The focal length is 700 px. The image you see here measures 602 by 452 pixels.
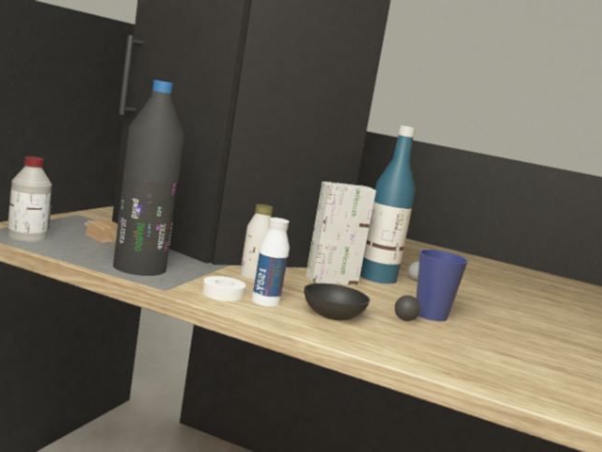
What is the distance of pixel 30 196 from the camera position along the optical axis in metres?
1.209

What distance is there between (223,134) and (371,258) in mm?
371

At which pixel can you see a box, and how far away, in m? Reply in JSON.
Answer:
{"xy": [340, 234], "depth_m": 1.266}

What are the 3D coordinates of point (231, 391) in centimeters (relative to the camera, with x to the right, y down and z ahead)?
(-20.7, 49.5, 210.3)

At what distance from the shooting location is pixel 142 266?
1139 mm

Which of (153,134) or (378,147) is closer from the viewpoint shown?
(153,134)

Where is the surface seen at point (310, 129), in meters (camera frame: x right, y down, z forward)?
(0.018, -0.178, 1.293)

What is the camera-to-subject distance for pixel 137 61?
134.2 centimetres

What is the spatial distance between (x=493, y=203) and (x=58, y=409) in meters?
1.304

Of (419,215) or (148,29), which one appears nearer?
(148,29)

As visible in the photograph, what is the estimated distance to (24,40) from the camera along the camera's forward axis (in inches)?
61.08

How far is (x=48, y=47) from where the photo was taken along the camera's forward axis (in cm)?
161.8

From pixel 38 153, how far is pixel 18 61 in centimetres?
22.2

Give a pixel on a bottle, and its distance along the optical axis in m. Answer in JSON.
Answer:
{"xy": [390, 215], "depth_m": 1.320}

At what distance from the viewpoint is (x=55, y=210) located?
1.766m

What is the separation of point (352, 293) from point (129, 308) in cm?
119.9

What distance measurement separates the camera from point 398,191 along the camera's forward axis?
1311mm

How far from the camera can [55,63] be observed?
5.415 feet
